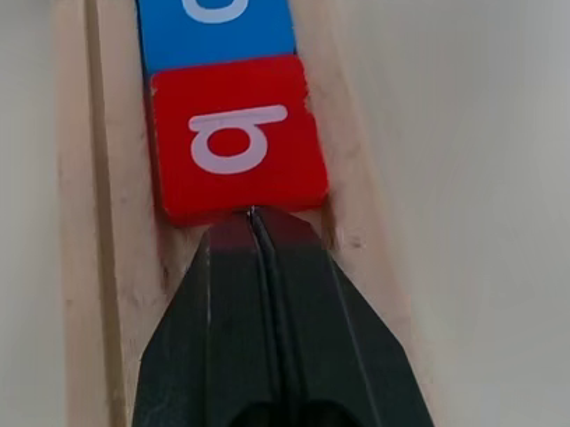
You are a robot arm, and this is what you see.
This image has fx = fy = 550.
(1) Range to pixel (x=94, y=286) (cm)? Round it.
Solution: 10 cm
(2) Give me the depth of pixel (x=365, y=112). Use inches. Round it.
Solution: 4 in
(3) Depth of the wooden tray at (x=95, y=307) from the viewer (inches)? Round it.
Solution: 4 in
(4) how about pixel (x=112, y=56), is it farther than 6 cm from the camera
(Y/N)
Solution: Y
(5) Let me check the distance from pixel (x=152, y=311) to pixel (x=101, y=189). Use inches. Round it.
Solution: 1 in
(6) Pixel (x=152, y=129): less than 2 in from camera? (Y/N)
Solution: N
